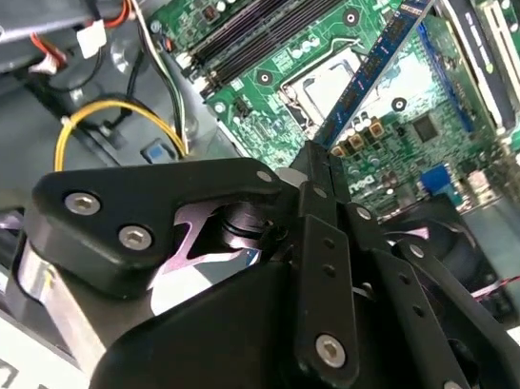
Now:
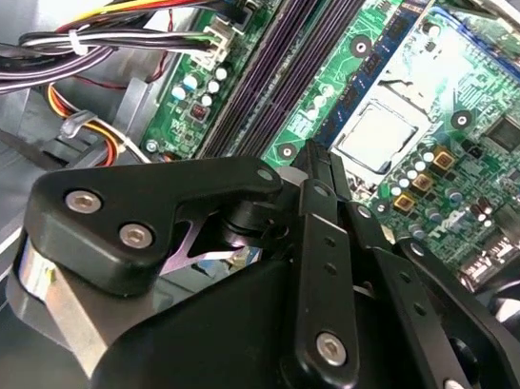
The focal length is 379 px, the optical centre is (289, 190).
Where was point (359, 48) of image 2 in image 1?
[349, 18]
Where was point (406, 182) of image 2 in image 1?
[344, 136]
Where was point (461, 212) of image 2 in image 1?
[374, 178]
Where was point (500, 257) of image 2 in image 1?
hidden
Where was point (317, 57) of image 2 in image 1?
[317, 11]
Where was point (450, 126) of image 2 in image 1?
[389, 105]
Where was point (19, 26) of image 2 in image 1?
out of view
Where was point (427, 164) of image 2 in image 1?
[364, 127]
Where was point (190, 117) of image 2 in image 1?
[201, 15]
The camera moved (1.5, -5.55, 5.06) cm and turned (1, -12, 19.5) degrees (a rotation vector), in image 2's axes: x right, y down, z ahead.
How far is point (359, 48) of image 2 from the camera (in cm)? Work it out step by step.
In image 1: (349, 18)
Lens distortion: small
Corrected for the turn = (349, 18) rotated by (-1, 12, -19.5) degrees = (368, -5)
Shift in y = -5 - 48 = -53 px
Pixels from centre = -5 - 190 = -195 px
Depth = (focal length * move down - pixels from centre * move ahead) / shift = (379 * (-5.55) - (-195) * 5.06) / (-53) = (-2103.45 - (-986.7)) / (-53) = -1116.75 / (-53) = 21.1 cm
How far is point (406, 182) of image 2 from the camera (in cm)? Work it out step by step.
In image 1: (344, 136)
Lens distortion: small
Corrected for the turn = (344, 136) rotated by (-1, 12, -19.5) degrees = (405, 110)
Shift in y = 110 - 182 = -72 px
Pixels from centre = 110 - 190 = -80 px
Depth = (focal length * move down - pixels from centre * move ahead) / shift = (379 * (-5.55) - (-80) * 5.06) / (-72) = (-2103.45 - (-404.8)) / (-72) = -1698.65 / (-72) = 23.6 cm
